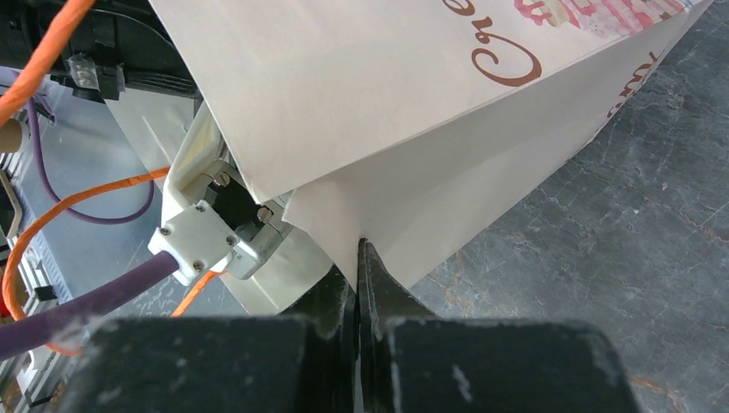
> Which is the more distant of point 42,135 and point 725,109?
It's point 42,135.
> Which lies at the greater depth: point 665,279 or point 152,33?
I'd go with point 665,279.
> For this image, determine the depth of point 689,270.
About 25.6 centimetres.
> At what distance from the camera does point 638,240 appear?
I'd say 27.0 centimetres.
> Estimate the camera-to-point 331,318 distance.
Estimated at 7.5 centimetres.
